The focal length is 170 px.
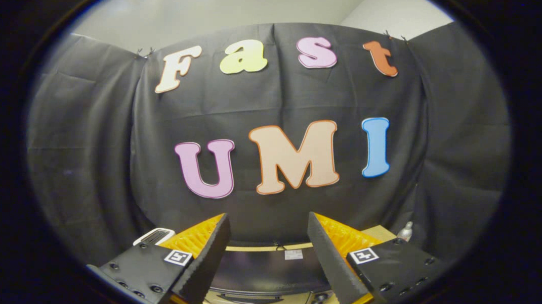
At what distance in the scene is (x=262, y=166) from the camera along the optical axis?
0.647 m

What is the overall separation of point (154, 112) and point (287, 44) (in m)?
0.784

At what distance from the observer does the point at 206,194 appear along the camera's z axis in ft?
2.208

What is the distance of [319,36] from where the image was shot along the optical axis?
0.629m

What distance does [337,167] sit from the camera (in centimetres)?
64.7

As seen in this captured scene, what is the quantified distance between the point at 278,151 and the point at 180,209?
0.583m

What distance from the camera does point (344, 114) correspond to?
633 mm

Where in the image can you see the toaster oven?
(269, 277)

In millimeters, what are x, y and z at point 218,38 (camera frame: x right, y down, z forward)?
(-294, -718, 671)

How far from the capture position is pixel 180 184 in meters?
0.684

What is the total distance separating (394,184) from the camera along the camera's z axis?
25.60 inches

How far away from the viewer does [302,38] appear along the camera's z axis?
0.635 metres

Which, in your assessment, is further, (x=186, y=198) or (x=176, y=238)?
(x=186, y=198)

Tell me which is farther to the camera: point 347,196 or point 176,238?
point 347,196

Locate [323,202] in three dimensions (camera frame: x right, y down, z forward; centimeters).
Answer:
(22.6, 24.9, 65.9)

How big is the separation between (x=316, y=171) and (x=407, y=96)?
27.77 inches

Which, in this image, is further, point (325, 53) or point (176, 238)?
point (325, 53)

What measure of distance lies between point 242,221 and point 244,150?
369 mm
